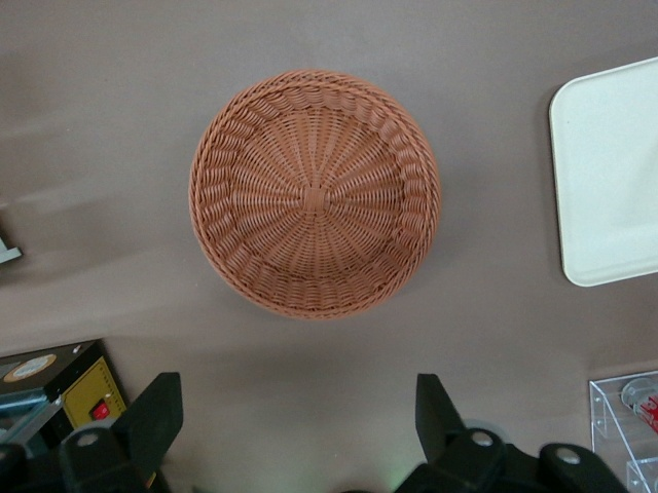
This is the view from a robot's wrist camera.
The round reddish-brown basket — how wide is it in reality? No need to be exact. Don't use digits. twenty-nine centimetres
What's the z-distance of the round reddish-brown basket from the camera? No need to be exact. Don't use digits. fifty centimetres
